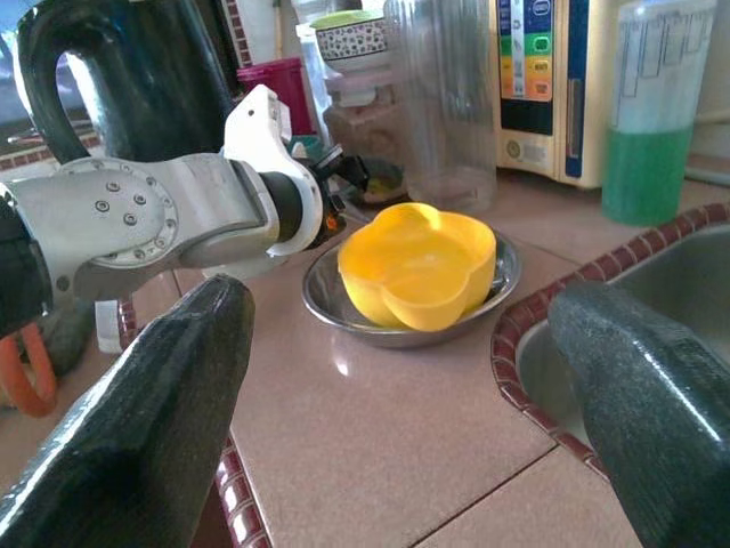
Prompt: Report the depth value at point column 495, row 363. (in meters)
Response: Approximately 0.287m

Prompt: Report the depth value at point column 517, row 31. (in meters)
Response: Approximately 0.436m

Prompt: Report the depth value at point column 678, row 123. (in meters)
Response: Approximately 0.350m

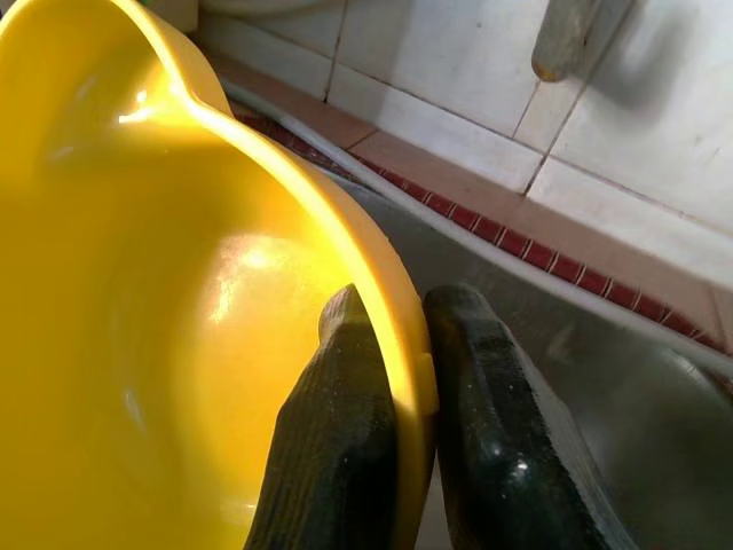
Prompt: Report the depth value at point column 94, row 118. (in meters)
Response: Approximately 0.132m

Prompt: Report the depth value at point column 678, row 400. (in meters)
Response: Approximately 0.282m

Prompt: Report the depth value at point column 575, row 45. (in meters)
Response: Approximately 0.254m

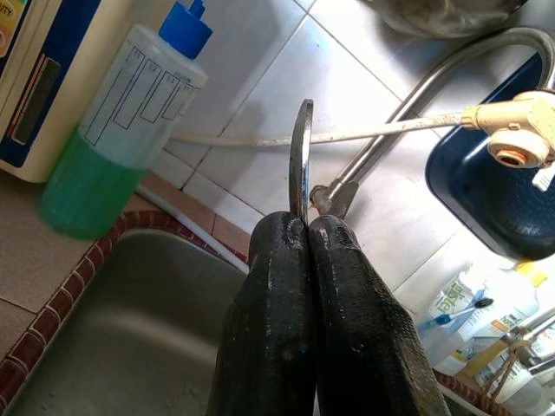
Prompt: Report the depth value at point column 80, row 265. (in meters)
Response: Approximately 0.275m

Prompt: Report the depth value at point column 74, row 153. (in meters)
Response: Approximately 0.259m

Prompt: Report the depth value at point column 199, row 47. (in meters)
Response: Approximately 0.252m

